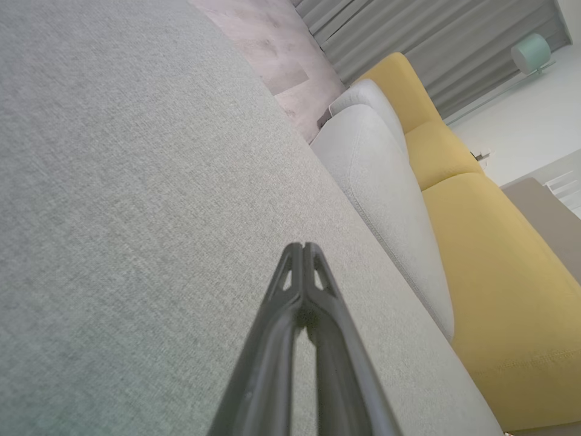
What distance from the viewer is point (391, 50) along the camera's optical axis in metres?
3.191

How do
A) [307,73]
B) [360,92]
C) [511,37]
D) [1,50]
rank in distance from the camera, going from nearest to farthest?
1. [1,50]
2. [360,92]
3. [307,73]
4. [511,37]

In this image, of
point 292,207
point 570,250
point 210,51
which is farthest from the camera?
point 570,250

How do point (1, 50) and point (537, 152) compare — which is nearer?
point (1, 50)

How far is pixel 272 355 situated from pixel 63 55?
7.85 inches

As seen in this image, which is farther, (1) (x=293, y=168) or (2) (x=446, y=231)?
(2) (x=446, y=231)

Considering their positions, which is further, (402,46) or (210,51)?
(402,46)

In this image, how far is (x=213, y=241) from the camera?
17.9 centimetres

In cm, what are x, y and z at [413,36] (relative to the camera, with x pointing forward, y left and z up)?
(307.8, -128.9, 190.8)

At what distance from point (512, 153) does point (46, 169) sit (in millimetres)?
2453

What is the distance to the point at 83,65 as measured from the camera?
0.566 ft

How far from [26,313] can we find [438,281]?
2.750ft

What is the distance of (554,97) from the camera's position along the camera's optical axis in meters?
2.163

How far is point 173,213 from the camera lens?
167 mm

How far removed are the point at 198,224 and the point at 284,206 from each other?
0.097 metres

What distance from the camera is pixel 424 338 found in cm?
37.5

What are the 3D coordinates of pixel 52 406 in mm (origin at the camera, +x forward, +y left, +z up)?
(97, 81, -64)

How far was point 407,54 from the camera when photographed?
10.428ft

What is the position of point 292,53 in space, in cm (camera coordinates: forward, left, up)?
(216.5, -1.2, 118.4)

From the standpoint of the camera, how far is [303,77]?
2.096 m

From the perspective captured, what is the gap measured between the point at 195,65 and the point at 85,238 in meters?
0.203

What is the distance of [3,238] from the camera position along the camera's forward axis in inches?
4.22

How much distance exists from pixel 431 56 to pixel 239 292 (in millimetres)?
3774
